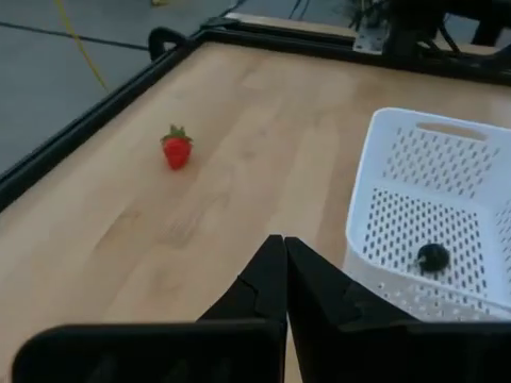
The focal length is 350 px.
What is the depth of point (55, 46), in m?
2.51
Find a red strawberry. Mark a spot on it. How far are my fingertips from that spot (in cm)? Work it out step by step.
Where the fingertips would meet: pixel (288, 255), depth ≈ 11.0 cm
Red strawberry: pixel (176, 143), depth ≈ 37.0 cm
Ahead = object depth - fingertip depth = 37.0 - 11.0 = 26.0 cm
Right of the fingertips ≈ -9.6 cm
Down from the fingertips ≈ -7.5 cm
Total distance = √(ahead² + right² + down²) = √(26.0² + (-9.6)² + (-7.5)²) = 28.7 cm
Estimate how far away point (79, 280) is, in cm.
28.0
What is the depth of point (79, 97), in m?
1.99
